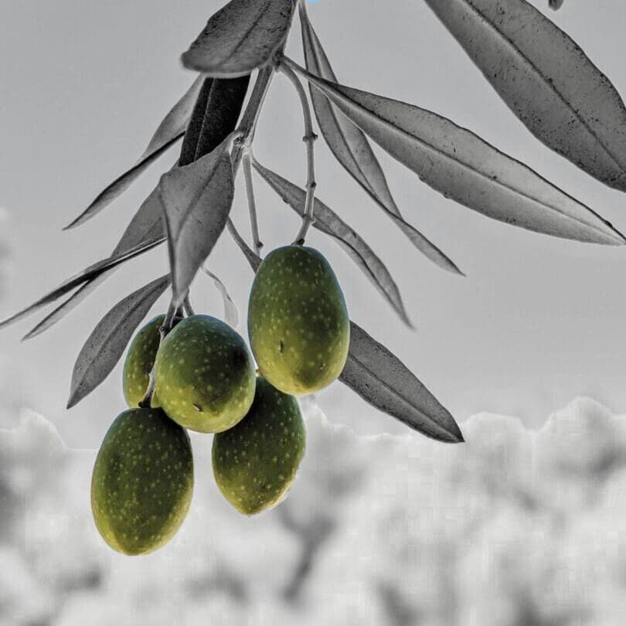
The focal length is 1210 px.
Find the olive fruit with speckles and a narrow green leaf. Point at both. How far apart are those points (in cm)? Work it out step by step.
Olive fruit with speckles: pixel (297, 321), depth ≈ 17.4 cm
Narrow green leaf: pixel (341, 237), depth ≈ 20.7 cm
Offset across the image ≈ 1.6 cm
Depth offset = 20.7 − 17.4 = 3.3 cm
Total distance = √(offset across the image² + depth offset²) = √(1.6² + 3.3²) = 3.7 cm
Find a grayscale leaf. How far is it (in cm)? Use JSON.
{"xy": [467, 165], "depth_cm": 17.3}
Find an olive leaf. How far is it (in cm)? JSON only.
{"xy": [358, 147], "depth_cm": 22.6}
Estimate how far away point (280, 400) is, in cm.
19.1
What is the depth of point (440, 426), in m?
0.20
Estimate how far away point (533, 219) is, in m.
0.17
